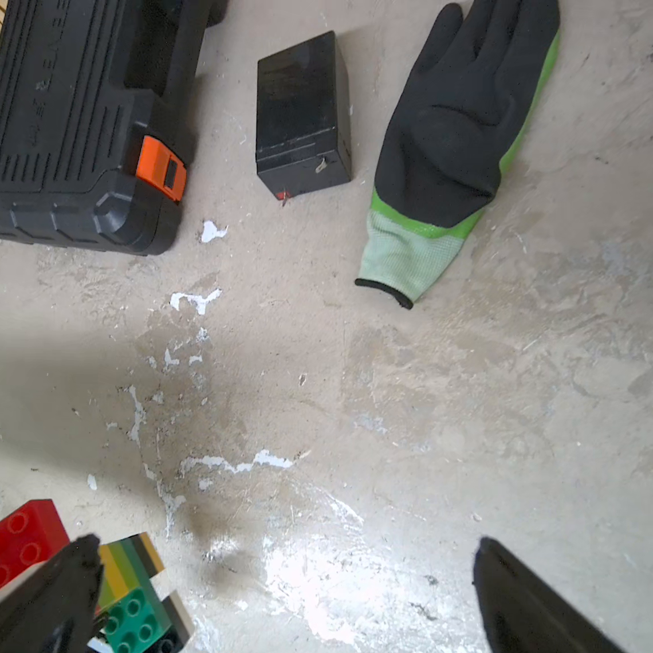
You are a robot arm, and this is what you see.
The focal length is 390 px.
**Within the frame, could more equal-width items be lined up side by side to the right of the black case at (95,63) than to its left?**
Yes

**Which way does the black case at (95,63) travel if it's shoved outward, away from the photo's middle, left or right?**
Left

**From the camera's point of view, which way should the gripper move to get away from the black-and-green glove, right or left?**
Left

